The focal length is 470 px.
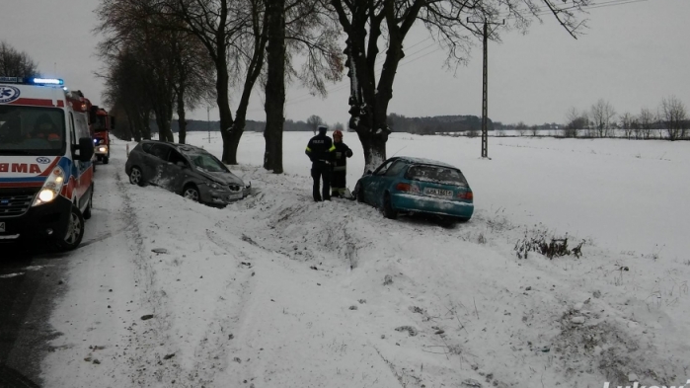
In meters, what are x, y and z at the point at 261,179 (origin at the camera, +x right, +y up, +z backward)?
(-3.15, 0.56, -17.76)

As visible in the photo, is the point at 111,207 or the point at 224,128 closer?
the point at 111,207

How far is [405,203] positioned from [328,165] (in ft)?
8.49

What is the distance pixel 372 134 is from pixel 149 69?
26798 millimetres

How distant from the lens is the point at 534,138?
69.8 metres

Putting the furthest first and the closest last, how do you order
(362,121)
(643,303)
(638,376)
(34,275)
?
(362,121) → (34,275) → (643,303) → (638,376)

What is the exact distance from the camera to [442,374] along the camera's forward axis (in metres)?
4.42

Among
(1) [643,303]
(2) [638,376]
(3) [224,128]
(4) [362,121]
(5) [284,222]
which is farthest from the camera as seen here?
(3) [224,128]

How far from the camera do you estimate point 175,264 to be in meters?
6.52

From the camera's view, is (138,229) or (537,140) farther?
(537,140)

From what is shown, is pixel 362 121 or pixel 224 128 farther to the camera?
pixel 224 128

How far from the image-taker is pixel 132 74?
37.5 meters

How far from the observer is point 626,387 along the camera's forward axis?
4.02 meters

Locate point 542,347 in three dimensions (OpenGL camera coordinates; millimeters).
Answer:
(2040, -1581, -4749)

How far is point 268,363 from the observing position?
4.21 metres

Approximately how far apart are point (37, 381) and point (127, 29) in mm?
21604

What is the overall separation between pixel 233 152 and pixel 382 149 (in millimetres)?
12172

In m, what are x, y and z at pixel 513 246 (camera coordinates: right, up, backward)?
(2.98, -0.92, -8.13)

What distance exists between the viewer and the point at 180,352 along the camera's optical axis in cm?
425

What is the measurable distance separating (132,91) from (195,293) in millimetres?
44039

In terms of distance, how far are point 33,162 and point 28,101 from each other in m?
1.39

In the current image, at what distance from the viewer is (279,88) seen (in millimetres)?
19107

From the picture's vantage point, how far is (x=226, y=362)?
4.16 meters
